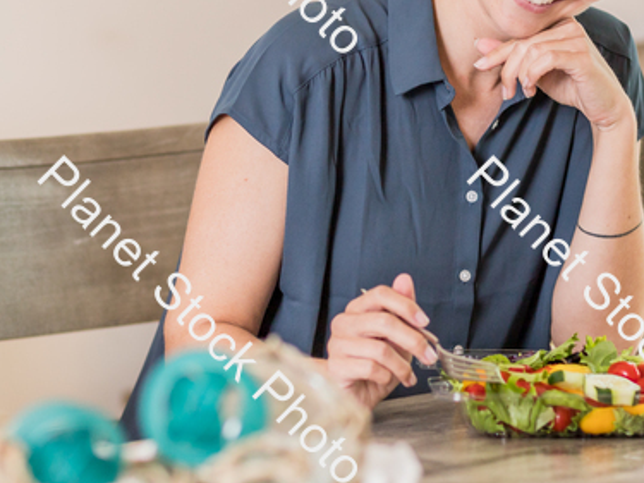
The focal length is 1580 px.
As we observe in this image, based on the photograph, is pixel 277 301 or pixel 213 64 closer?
pixel 277 301

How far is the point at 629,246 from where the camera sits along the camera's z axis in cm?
156

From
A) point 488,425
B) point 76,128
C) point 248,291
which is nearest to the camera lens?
point 488,425

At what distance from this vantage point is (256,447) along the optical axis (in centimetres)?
73

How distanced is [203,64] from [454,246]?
1.56 meters

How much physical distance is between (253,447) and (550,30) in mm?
885

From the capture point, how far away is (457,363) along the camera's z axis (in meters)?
1.20

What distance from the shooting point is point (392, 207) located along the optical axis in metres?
1.52

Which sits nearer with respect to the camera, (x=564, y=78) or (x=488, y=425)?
(x=488, y=425)

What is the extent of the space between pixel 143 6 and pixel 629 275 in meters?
1.58

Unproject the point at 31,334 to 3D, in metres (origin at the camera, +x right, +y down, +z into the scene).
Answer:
(-0.28, 0.09, 1.52)

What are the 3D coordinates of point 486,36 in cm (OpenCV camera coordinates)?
(16, -20, 156)

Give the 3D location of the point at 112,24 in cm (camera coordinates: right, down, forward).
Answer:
(-38, -40, 290)

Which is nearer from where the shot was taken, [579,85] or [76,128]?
[579,85]

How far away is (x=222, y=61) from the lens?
305 cm

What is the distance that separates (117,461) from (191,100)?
235 centimetres

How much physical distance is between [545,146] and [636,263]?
0.15 metres

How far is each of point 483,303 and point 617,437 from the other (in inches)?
16.2

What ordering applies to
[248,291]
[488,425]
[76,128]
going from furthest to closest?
[76,128]
[248,291]
[488,425]

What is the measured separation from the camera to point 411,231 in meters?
1.53

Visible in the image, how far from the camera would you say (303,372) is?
82 cm

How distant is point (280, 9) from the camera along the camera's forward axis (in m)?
3.09

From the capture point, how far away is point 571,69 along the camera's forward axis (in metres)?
1.48
